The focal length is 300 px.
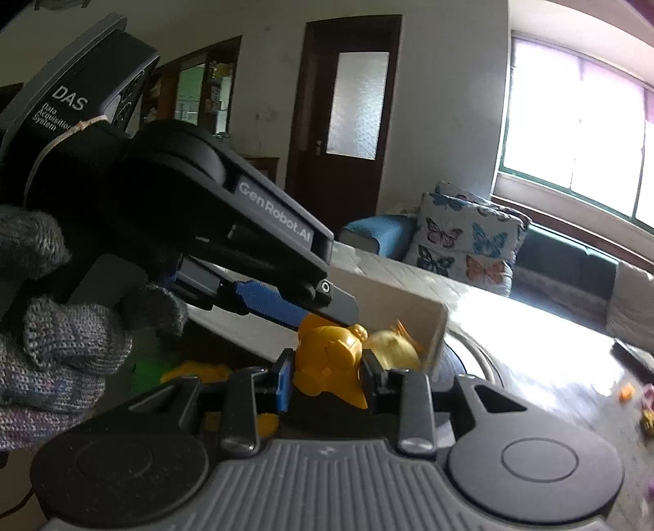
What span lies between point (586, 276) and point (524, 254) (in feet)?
1.464

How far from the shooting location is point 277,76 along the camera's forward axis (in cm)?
225.0

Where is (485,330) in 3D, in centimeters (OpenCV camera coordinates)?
(25.4, 7.3, 43.9)

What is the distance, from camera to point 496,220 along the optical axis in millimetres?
1436

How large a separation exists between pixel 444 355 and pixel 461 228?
134.9cm

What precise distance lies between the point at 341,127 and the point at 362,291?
97.66 inches

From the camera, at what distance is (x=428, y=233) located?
1.622 m

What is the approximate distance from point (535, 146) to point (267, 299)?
9.007 ft

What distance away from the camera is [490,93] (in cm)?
148.6

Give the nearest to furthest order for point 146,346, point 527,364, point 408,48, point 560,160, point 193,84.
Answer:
1. point 146,346
2. point 527,364
3. point 408,48
4. point 560,160
5. point 193,84

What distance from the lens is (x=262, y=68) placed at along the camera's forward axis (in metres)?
2.291

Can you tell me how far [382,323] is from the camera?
15.04 inches

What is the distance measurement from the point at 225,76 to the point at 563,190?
351.9cm

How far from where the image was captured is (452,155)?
175.5 cm

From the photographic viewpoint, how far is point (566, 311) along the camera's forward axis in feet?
4.371

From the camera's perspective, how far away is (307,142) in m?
2.503

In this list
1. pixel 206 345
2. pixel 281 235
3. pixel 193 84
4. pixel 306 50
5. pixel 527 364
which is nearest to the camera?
pixel 281 235

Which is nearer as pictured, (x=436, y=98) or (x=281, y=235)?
(x=281, y=235)

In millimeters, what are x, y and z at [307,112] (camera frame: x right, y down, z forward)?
(-175, -1504, 2341)

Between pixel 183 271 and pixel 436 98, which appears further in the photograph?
pixel 436 98

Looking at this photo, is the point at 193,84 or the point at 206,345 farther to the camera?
the point at 193,84

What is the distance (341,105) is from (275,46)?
35.33 inches

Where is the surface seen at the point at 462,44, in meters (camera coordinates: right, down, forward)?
(0.927, -1.652, 1.443)
